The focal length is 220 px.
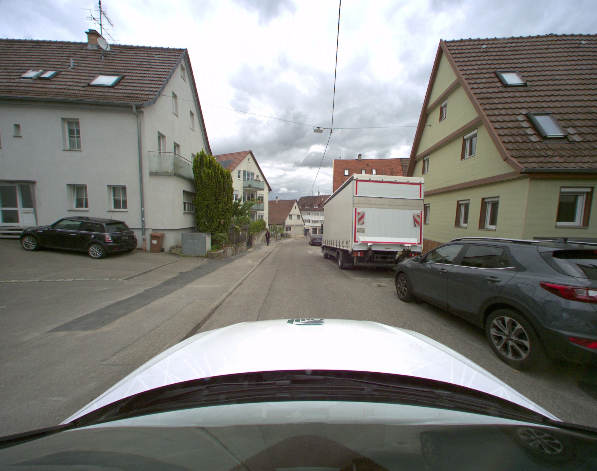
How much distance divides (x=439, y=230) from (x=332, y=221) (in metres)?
5.49

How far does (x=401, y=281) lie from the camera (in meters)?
5.31

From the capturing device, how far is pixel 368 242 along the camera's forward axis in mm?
7735

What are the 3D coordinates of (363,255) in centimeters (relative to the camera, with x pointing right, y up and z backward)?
(230, -80, -848)

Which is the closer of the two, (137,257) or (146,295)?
(146,295)

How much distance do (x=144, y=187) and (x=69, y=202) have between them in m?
3.48

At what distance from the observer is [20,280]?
596 centimetres

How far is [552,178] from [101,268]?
14266 millimetres

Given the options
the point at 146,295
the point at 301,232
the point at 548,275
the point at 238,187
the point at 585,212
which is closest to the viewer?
the point at 548,275

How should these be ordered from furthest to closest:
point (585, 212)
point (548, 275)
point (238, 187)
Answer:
point (238, 187) → point (585, 212) → point (548, 275)

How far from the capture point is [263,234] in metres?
30.2

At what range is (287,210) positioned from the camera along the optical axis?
58639 mm

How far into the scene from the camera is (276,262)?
12025 mm

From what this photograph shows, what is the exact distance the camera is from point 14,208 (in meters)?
10.3

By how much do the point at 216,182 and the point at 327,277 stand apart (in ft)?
27.2

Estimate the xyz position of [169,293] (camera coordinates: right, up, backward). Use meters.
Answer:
(-3.33, -1.46, -5.59)

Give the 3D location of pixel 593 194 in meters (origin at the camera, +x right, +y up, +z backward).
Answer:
(8.30, 1.12, -6.38)

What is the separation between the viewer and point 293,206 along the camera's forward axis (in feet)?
193

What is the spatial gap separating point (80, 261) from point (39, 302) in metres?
3.97

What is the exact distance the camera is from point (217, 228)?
41.5 feet

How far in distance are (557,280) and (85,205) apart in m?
17.1

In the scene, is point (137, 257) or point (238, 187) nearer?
point (137, 257)

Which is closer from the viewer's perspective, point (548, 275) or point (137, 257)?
point (548, 275)
